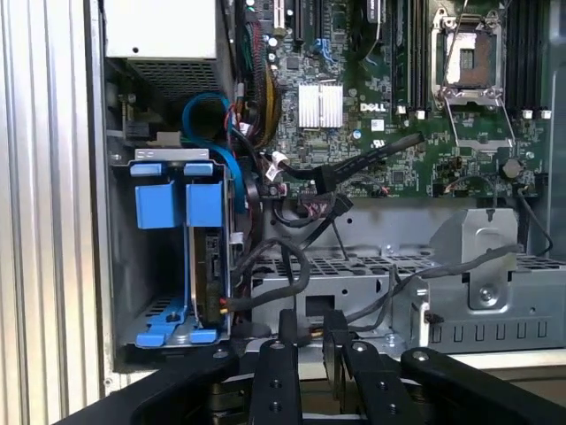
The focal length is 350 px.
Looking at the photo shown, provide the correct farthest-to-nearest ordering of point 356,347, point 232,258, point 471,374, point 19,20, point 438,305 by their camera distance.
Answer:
point 19,20, point 438,305, point 232,258, point 356,347, point 471,374

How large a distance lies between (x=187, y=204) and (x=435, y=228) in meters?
0.282

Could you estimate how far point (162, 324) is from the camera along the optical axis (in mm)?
238

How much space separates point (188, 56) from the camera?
0.198 meters

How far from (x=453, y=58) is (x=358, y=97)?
10.6 centimetres

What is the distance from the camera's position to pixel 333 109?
0.343 m

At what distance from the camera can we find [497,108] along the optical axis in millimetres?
362

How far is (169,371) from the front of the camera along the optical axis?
0.098 metres

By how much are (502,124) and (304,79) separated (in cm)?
21.4

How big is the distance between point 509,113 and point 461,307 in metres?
0.213

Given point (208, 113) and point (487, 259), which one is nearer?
point (487, 259)

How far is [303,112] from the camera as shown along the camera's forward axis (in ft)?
1.117

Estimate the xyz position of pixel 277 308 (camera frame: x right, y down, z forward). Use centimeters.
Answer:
(-0.5, 7.3, 27.7)

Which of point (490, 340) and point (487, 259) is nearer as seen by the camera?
point (487, 259)

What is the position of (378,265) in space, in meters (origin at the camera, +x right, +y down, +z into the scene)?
(0.088, 0.046, 0.326)

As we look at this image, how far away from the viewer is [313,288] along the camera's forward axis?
10.98 inches

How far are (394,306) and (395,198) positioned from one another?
0.451ft

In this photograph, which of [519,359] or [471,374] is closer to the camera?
[471,374]

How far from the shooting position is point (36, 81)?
13.63 inches

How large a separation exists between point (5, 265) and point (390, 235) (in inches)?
15.75

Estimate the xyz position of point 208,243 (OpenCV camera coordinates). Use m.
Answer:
(-0.048, 0.017, 0.221)

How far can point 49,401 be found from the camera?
0.363 metres

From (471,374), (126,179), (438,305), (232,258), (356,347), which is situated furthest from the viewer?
(438,305)
